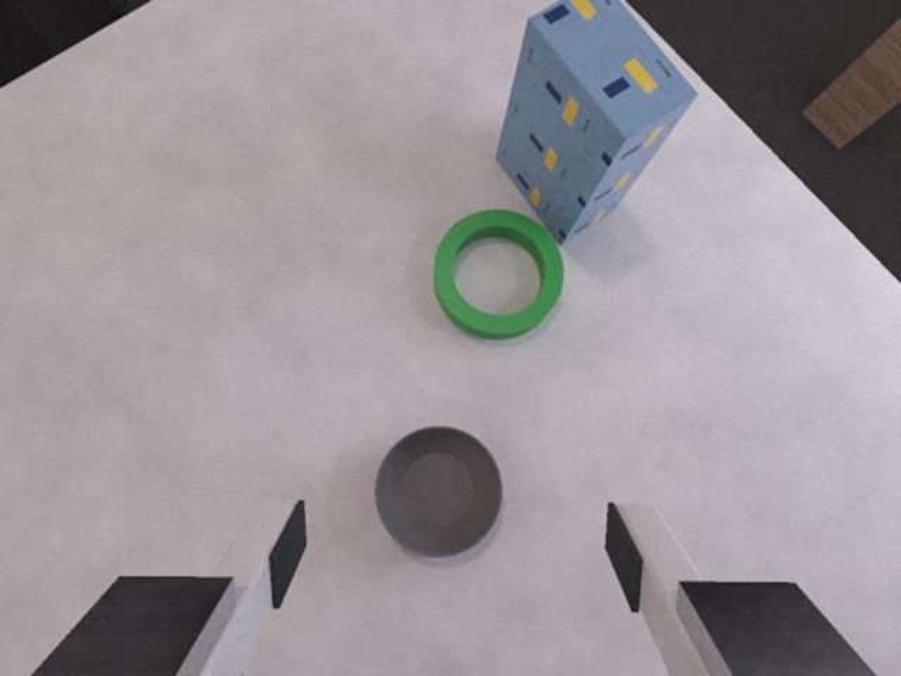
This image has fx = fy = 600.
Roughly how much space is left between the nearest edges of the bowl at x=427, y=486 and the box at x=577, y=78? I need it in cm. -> Around 18.3 cm
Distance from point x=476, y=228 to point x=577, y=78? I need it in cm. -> Around 15.8 cm
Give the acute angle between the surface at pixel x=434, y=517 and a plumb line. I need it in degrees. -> Around 90 degrees
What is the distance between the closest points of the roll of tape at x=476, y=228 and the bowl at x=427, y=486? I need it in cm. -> Around 8.1 cm
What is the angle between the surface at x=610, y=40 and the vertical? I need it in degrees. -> Around 90 degrees
